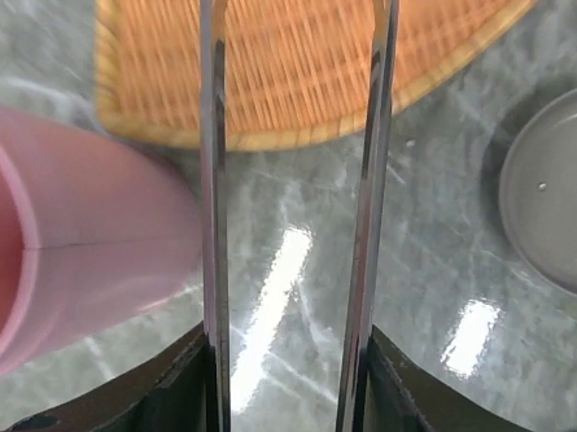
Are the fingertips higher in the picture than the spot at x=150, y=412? yes
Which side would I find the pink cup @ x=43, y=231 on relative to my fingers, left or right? left
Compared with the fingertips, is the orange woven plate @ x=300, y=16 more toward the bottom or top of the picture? top
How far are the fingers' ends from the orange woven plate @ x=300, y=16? 20.3 cm
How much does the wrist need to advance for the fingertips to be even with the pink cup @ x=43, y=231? 2.3 cm
